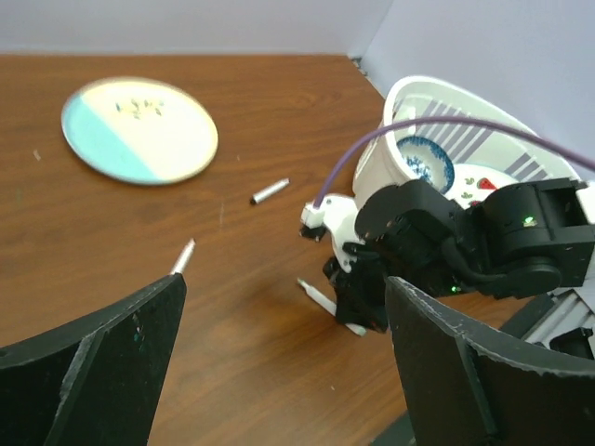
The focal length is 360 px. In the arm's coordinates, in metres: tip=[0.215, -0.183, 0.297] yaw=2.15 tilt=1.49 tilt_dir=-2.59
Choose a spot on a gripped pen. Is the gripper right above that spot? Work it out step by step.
Gripped pen: pixel (318, 298)
Going straight down, the gripper lands at: (195, 409)
Offset right in the image ~ 0.138 m
Offset up in the image ~ 0.144 m
Image right, in the arm's axes = (cos(yaw), sin(yaw)) = (cos(2.15), sin(2.15)) = (-0.547, 0.837)
Image up, in the arm's axes = (-sin(yaw), cos(yaw)) = (-0.837, -0.547)
Move = offset right * image right + offset up * image up = 0.138 * (-0.547, 0.837) + 0.144 * (-0.837, -0.547) = (-0.196, 0.037) m
Target = tip + move = (0.215, -0.183) + (-0.196, 0.037) = (0.019, -0.146) m
Distance to move = sqrt((-0.196)**2 + 0.037**2) = 0.199 m
Lined up (within 0.02 m)? 0.199 >= 0.02, so no
